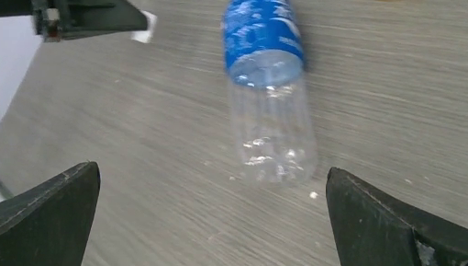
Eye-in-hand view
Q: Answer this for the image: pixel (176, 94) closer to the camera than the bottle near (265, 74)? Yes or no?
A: no
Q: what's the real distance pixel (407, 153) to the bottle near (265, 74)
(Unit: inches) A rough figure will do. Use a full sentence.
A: The real-world distance between pixel (407, 153) and the bottle near (265, 74) is approximately 5 inches.
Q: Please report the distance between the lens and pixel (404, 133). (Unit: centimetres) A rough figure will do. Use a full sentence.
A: The depth of pixel (404, 133) is 29 centimetres.
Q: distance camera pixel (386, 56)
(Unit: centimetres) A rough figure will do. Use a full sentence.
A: Pixel (386, 56) is at a depth of 32 centimetres.
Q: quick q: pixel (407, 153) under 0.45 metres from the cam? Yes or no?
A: yes
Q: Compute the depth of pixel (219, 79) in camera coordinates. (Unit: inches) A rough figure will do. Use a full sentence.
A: Pixel (219, 79) is at a depth of 16 inches.
